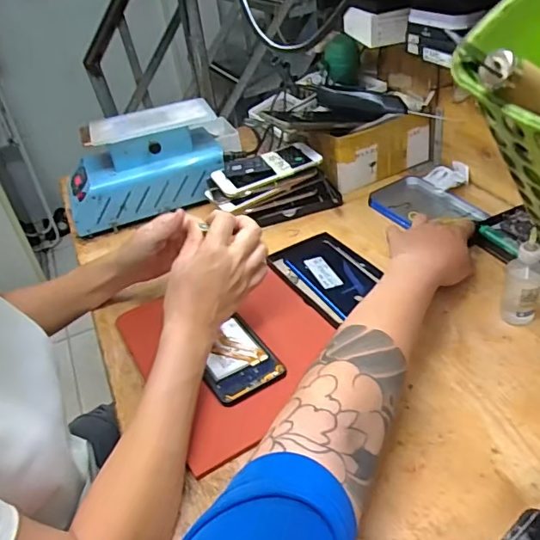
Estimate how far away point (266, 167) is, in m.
0.735
